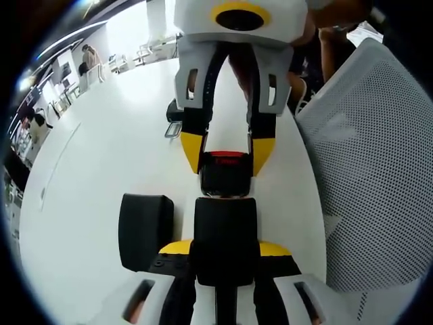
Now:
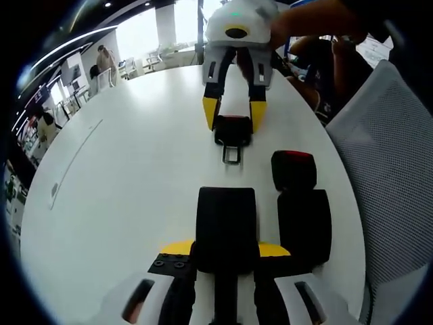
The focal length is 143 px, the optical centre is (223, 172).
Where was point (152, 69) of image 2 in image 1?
[142, 61]
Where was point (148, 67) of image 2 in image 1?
[138, 60]
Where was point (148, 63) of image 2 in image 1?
[138, 56]
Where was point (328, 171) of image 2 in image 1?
[285, 169]
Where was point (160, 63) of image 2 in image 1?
[150, 56]
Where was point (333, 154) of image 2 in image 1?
[298, 148]
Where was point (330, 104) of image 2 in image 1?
hidden
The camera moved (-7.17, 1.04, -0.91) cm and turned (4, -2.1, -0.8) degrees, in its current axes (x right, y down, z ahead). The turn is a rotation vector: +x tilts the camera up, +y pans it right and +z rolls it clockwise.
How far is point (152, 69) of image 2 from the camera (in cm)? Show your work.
Match in image 1: (142, 61)
Lens distortion: too large to triangulate
Depth ≈ 233.7 cm
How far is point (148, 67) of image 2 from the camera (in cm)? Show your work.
Match in image 1: (138, 60)
Lens distortion: too large to triangulate
Depth ≈ 226.8 cm
